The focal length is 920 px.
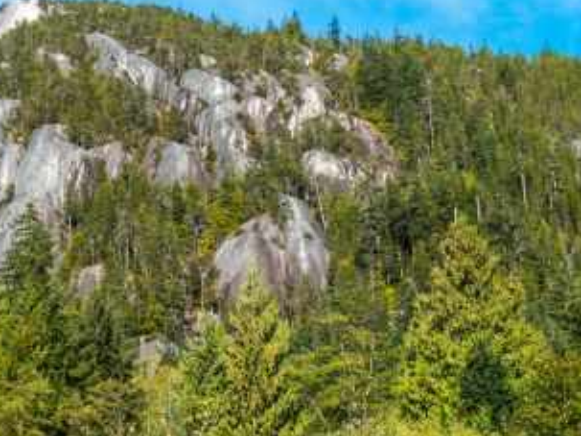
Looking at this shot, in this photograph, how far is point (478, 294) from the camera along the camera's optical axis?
58.0 m

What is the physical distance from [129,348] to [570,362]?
42.6m

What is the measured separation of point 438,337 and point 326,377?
28.5 ft

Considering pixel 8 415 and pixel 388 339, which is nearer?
pixel 8 415

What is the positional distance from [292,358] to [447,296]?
1148 centimetres

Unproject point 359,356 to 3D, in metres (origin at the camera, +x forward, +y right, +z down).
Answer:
(63.67, 4.72, 9.44)

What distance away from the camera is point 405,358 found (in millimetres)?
58278

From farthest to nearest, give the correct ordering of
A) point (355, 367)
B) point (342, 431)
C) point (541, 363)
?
point (355, 367) → point (342, 431) → point (541, 363)

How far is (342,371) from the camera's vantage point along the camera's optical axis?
212 ft

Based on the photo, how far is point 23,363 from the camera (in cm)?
5390

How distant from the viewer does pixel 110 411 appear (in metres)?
43.7

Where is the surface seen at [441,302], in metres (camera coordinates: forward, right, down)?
(57.14, 9.30, 5.18)

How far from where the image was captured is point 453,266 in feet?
192

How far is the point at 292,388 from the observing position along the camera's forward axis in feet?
140

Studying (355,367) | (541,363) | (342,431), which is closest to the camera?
(541,363)

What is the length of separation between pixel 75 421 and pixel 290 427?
32.3 ft

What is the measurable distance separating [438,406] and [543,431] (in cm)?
1442

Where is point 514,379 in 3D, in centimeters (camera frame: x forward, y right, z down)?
(5236, 1258, 903)

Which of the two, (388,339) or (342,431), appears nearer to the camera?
(342,431)

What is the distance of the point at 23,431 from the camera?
4219 cm

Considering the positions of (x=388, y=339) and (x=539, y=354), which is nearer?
(x=539, y=354)

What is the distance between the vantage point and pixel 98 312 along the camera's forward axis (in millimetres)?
64221

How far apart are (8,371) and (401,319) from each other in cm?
3619
